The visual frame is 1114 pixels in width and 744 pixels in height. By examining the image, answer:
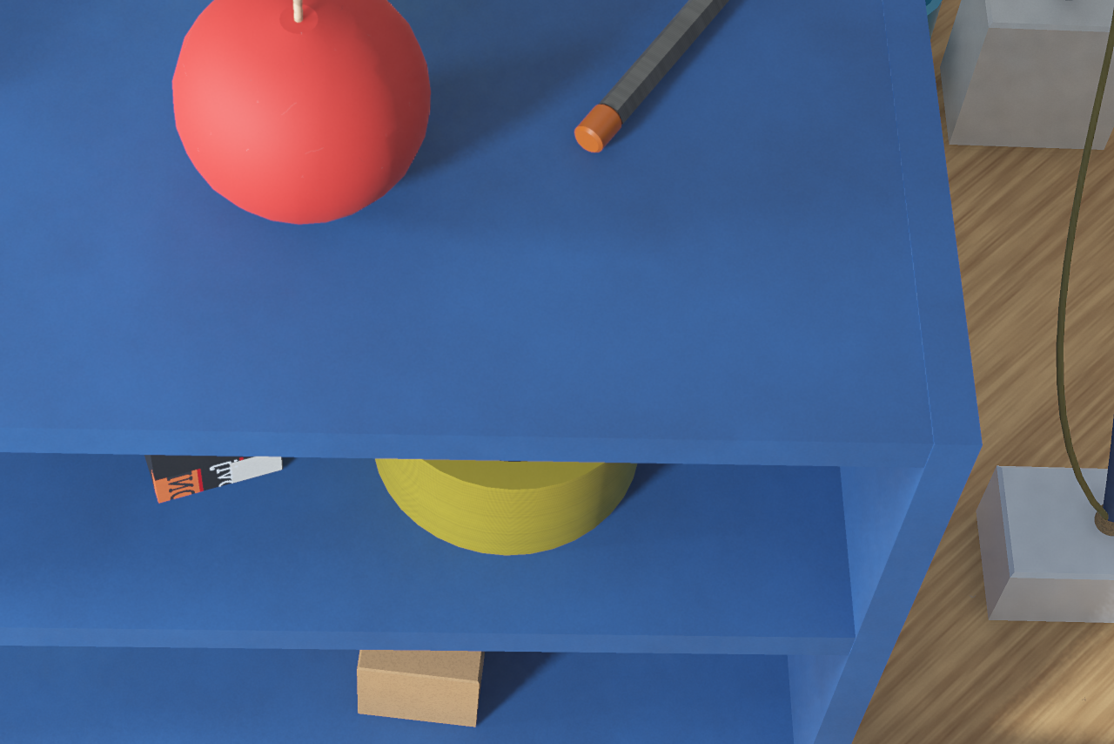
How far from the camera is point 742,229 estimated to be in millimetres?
732

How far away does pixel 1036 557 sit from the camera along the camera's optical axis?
1102 millimetres

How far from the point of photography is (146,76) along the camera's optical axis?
74.9 cm

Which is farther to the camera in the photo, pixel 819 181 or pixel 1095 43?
pixel 1095 43

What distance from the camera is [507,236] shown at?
725 millimetres

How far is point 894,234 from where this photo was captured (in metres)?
0.734

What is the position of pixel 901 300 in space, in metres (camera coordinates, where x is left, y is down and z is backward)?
(-0.107, -0.022, -0.721)

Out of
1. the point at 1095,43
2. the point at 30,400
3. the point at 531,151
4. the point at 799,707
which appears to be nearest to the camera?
the point at 30,400

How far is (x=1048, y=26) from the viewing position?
3.957 feet

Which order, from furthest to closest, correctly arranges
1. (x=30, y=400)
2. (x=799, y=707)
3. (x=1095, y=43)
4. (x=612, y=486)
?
1. (x=1095, y=43)
2. (x=799, y=707)
3. (x=612, y=486)
4. (x=30, y=400)

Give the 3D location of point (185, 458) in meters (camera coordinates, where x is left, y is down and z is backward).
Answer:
(0.128, 0.030, -0.801)

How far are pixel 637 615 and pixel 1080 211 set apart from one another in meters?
0.558

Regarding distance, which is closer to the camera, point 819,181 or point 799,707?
point 819,181

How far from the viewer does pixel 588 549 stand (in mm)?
822

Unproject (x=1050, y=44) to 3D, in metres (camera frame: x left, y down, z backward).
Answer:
(-0.259, -0.171, -1.217)

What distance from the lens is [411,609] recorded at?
31.71 inches

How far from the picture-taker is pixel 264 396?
2.260 feet

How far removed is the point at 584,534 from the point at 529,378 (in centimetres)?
14.0

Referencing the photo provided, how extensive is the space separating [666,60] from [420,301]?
11.9cm

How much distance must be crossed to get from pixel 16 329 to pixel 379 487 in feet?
0.573

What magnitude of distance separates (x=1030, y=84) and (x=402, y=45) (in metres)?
0.637

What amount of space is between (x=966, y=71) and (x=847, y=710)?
1.629 feet
